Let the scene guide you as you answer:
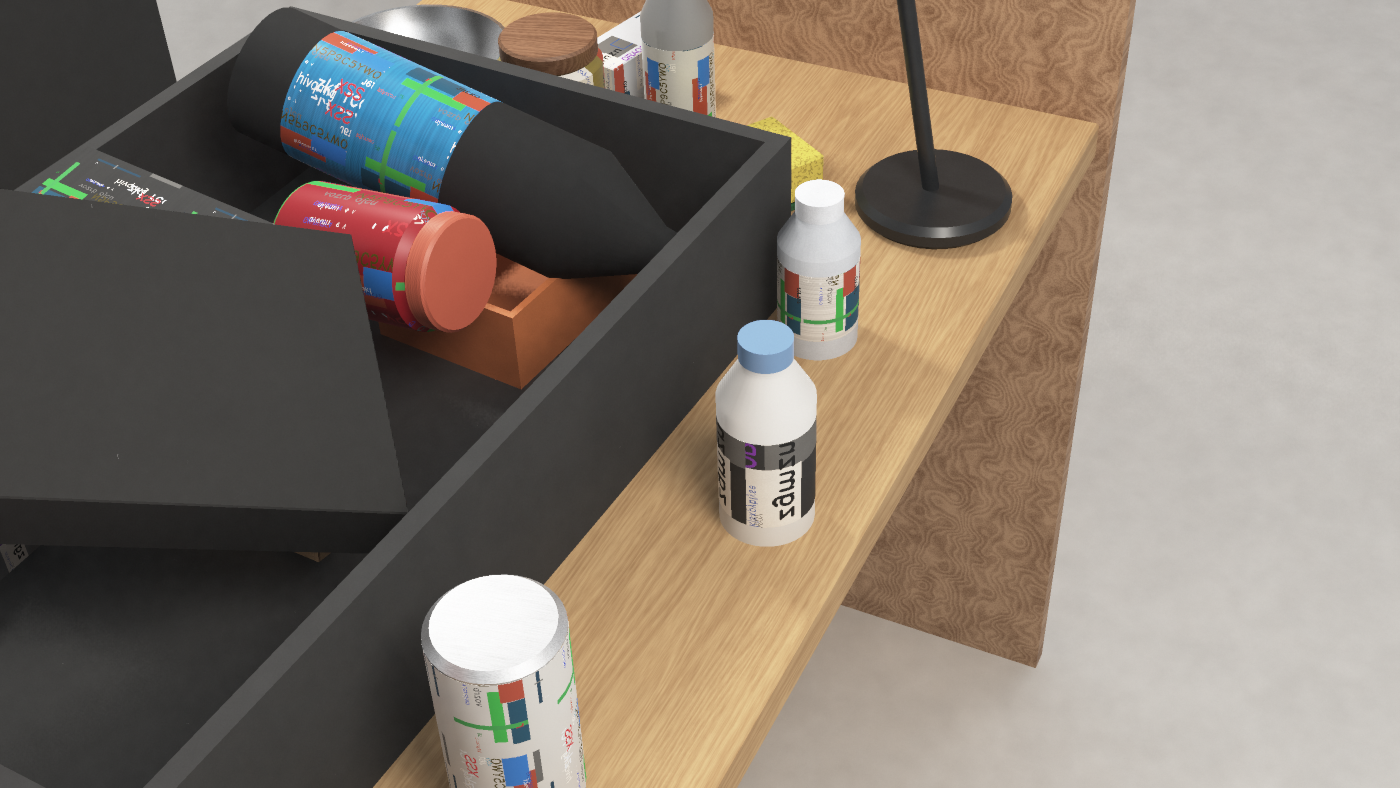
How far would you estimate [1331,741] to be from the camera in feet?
5.335

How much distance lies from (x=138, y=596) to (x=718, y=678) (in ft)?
1.072

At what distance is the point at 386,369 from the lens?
1.108 meters

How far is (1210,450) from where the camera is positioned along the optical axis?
193.9cm

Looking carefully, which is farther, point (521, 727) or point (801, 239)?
point (801, 239)

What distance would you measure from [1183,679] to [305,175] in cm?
96.7

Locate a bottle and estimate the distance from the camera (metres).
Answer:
(819, 273), 1.063 metres

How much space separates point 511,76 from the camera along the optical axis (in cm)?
115.8

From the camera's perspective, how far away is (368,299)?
100.2 cm

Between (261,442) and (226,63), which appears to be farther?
(226,63)

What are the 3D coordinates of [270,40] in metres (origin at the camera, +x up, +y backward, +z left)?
(0.221, -1.087, 0.269)

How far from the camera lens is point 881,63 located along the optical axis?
1367mm

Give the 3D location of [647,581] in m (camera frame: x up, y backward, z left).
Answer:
(-0.104, -0.962, 0.029)

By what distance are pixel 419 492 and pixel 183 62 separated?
187.6 centimetres

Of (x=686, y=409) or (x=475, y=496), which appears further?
(x=686, y=409)

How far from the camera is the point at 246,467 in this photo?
2.794ft

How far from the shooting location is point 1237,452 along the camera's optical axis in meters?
1.935

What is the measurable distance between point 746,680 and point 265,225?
36.0cm
